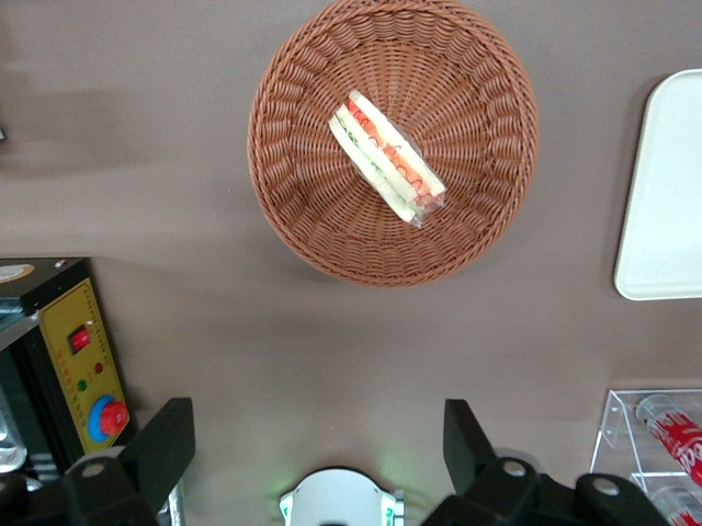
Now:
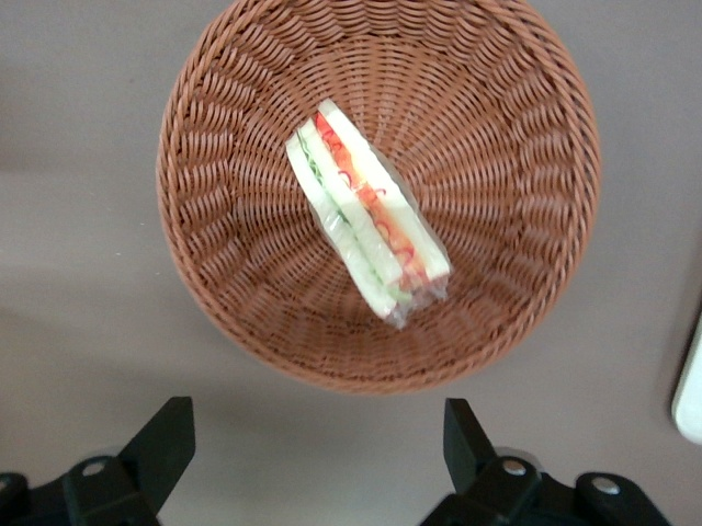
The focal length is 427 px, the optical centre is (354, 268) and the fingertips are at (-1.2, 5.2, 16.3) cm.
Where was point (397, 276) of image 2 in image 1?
[414, 196]
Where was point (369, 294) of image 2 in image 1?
[397, 209]
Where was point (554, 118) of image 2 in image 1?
[504, 85]
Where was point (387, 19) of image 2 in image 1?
[388, 30]
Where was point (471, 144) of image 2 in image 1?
[452, 107]
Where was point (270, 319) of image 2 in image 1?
[327, 245]
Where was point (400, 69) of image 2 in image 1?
[400, 62]
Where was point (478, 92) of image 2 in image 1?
[454, 71]
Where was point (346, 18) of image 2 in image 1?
[361, 33]
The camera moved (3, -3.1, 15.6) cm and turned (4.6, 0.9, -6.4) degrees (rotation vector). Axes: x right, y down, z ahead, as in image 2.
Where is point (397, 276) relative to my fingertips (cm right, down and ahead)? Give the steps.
Match in image 1: (414, 196)
Lens distortion: small
With the camera's turn undone = (414, 196) rotated by (-4.6, -0.9, 6.4) degrees = (412, 238)
Parallax in y = 238 - 276 = -38 px
Pixels from centre = 238 - 268 = -30 px
Depth = (focal length * move down - pixels from centre * move ahead) / parallax = (427 * (-3.1) - (-30) * 15.6) / (-38) = (-1323.7 - (-468)) / (-38) = -855.7 / (-38) = 22.5 cm
Right of the camera = (x - centre x) * depth / focal length = (397 - 354) * 22.5 / 427 = 2.3 cm
Down from the camera = (y - centre y) * depth / focal length = (276 - 268) * 22.5 / 427 = 0.4 cm
Offset = (right, down, depth) - fingertips = (2.3, 0.4, 22.5) - (-1.2, 5.2, 16.3) = (3.5, -4.8, 6.2) cm
Between the fingers? no
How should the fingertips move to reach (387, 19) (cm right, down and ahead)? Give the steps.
Match in image 1: (388, 30)
Lens distortion: small
With the camera's turn undone = (388, 30) rotated by (-4.6, -0.9, 6.4) degrees = (403, 78)
Parallax in y = 78 - 19 = 59 px
Pixels from centre = 78 - 268 = -190 px
Depth = (focal length * move down - pixels from centre * move ahead) / parallax = (427 * (-3.1) - (-190) * 15.6) / 59 = (-1323.7 - (-2964)) / 59 = 1640.3 / 59 = 27.8 cm
Right of the camera ≈ 2.2 cm
Down from the camera ≈ -16.4 cm
Offset = (right, down, depth) - fingertips = (2.2, -16.4, 27.8) - (-1.2, 5.2, 16.3) = (3.4, -21.6, 11.5) cm
Between the fingers? no
